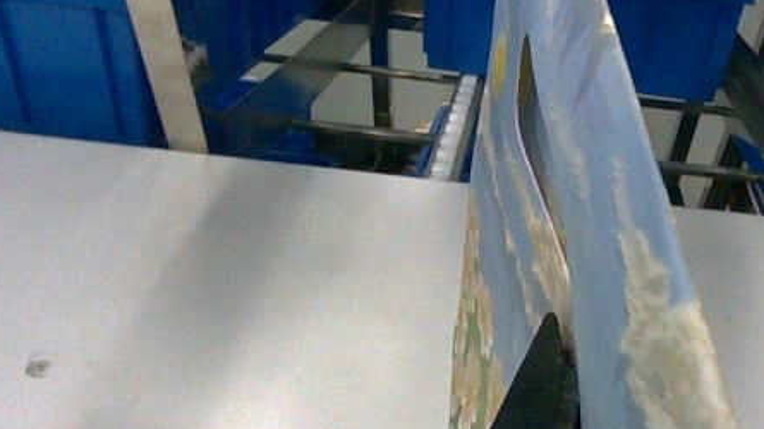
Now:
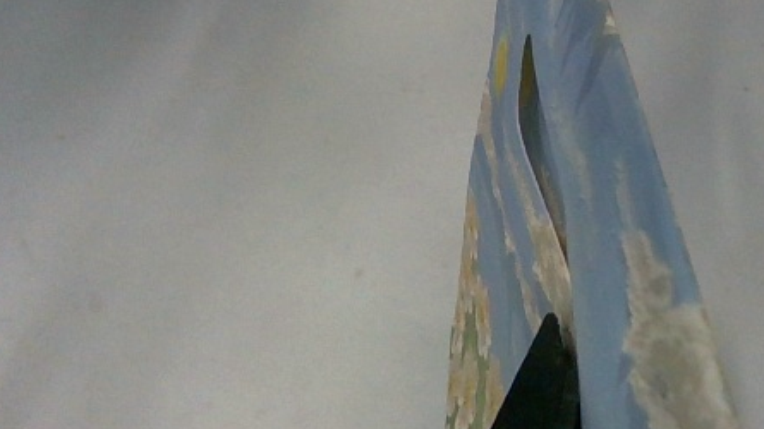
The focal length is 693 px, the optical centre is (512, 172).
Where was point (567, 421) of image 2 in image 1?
on the gripper
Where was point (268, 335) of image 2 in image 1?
[243, 416]
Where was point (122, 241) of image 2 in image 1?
[153, 362]
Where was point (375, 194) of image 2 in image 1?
[310, 334]
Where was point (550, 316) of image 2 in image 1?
on the gripper
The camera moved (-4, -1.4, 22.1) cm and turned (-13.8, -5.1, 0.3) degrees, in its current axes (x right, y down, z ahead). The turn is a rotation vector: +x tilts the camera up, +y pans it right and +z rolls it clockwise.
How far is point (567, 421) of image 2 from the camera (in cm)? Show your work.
Same point in image 1: it moves with the camera, so can't triangulate
Depth ≈ 7.6 cm
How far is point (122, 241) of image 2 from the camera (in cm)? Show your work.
Same point in image 1: (153, 362)
Lens distortion: small
Without the rotation = (153, 362) rotated by (13.8, 5.1, -0.3) degrees = (239, 188)
Parallax in x = 239 - 122 = 117 px
Pixels from centre = 239 - 512 = -273 px
Depth = (focal length × move right - pixels from centre × move ahead) / parallax = (693 × (-4) - (-273) × 22.1) / 117 = (-2772 - (-6033.3)) / 117 = 3261.3 / 117 = 27.9 cm
